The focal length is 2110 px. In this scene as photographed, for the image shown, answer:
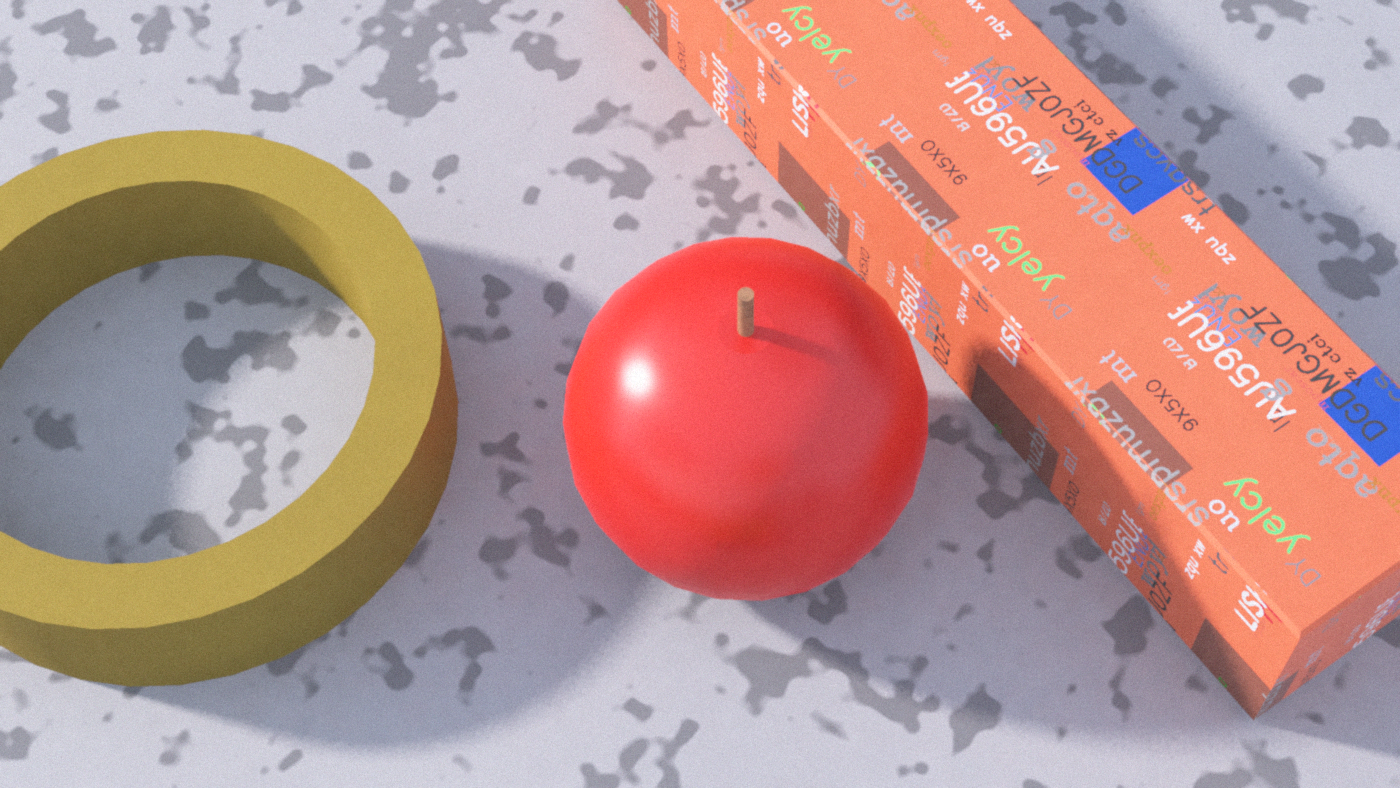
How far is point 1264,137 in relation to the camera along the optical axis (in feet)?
1.339

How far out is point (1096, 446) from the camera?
34.4cm

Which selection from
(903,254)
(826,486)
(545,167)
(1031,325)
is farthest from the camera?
(545,167)

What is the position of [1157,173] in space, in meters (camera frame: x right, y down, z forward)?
(0.078, -0.038, 0.362)

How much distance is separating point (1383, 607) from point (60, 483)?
228 millimetres

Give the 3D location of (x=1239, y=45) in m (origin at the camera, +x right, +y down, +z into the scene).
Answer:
(0.107, -0.069, 0.420)

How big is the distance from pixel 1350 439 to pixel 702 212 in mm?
130

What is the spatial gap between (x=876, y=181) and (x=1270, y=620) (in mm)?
100

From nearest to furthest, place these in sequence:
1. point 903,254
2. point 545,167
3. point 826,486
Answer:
point 826,486 → point 903,254 → point 545,167

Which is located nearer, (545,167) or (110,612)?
(110,612)

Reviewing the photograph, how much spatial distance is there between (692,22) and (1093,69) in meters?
0.082

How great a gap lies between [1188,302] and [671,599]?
100 millimetres

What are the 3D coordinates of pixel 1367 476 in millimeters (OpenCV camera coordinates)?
(105, 13, 332)

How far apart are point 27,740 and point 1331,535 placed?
214 millimetres

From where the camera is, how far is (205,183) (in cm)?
37.8

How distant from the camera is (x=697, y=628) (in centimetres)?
35.9

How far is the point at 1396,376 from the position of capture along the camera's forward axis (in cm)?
38.1

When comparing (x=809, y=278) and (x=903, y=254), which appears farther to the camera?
(x=903, y=254)

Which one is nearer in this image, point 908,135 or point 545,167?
point 908,135

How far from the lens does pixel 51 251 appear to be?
382 millimetres

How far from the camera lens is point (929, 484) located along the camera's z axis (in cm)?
37.2

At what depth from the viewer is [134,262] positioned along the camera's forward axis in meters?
0.397

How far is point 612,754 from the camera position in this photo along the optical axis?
1.141 ft
